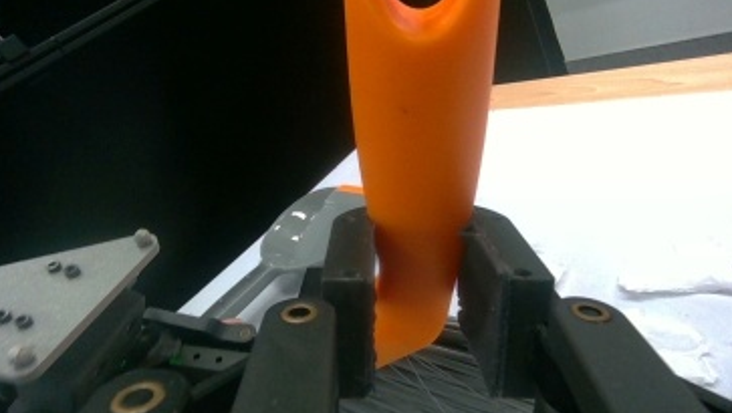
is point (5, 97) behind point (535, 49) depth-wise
nope

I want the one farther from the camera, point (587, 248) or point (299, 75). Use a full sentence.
Between point (587, 248) and point (299, 75), the one lying at greater depth is point (299, 75).

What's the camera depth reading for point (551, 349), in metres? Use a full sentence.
Measured from the camera, point (551, 349) is 0.070m away.

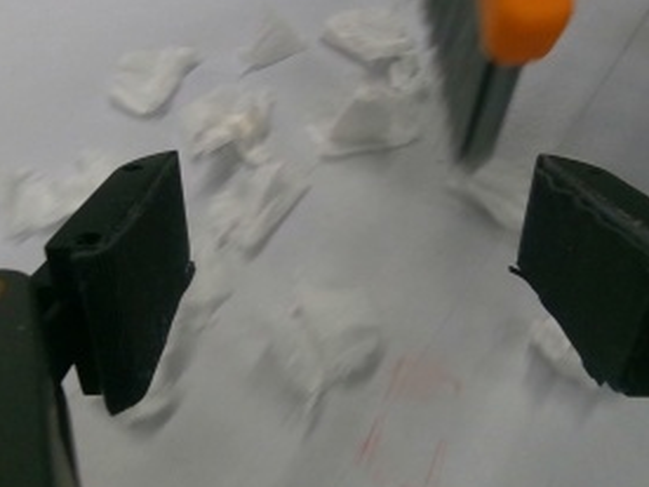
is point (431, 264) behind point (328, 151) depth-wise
nope

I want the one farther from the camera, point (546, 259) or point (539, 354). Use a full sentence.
Between point (546, 259) and point (539, 354), the one lying at greater depth is point (539, 354).

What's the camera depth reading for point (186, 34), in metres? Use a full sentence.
Measured from the camera, point (186, 34) is 0.314m away.

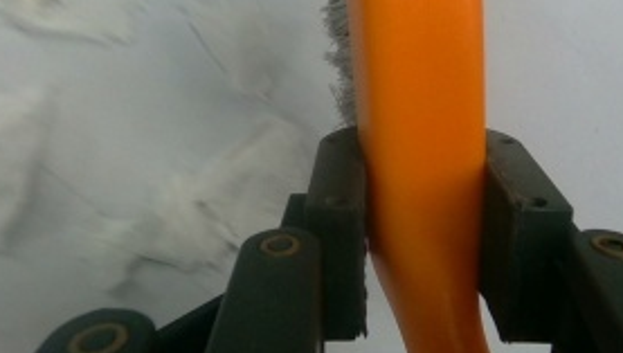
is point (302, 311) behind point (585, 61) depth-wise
nope

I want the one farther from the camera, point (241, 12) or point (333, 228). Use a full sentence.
Between point (241, 12) and point (333, 228), the one lying at greater depth is point (241, 12).

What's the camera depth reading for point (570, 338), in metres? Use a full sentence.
Measured from the camera, point (570, 338) is 0.070m away.

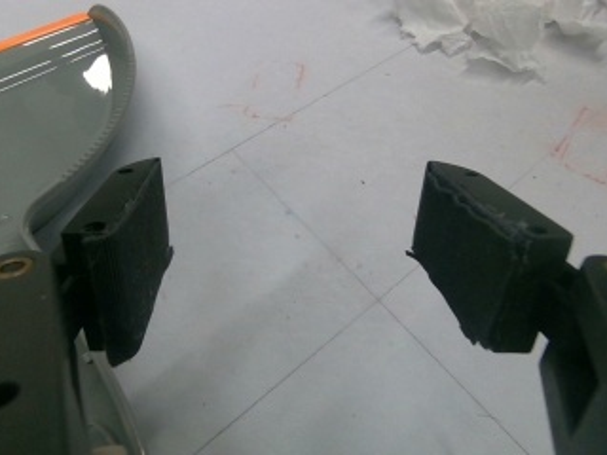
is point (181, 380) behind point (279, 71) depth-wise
nope

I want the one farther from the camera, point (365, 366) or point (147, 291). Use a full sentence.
Between point (365, 366) and point (147, 291), the one lying at greater depth is point (365, 366).

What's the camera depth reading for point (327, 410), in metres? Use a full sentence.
Measured from the camera, point (327, 410) is 0.131m away.

